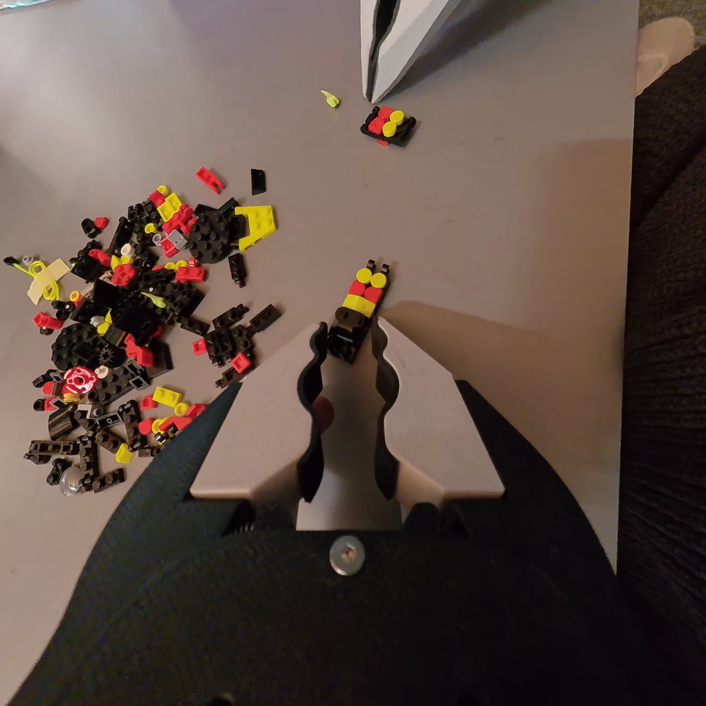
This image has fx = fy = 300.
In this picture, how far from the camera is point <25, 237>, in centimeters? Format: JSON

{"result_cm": 22.8}

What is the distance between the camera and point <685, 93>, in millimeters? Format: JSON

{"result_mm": 147}

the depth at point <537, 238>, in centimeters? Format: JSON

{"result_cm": 14.8}

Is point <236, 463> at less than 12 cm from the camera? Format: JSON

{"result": true}

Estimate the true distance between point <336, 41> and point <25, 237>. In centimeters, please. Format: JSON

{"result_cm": 27.3}

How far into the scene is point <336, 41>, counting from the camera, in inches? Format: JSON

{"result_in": 8.1}

